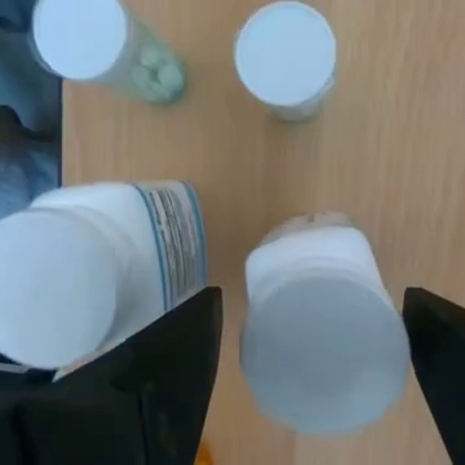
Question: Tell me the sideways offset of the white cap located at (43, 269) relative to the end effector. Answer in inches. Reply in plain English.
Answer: The left/right displacement of the white cap located at (43, 269) relative to the tool tip is 2.6 inches to the left.

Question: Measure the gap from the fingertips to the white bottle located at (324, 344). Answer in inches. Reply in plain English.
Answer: Measured at the fingertips, my distance to the white bottle located at (324, 344) is 0.7 inches.

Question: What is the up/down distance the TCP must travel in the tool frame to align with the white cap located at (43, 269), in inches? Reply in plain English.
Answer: Viewed through the wrist-mounted camera, the white cap located at (43, 269) is displaced vertically from the gripper's boresight by 0.5 inches up.

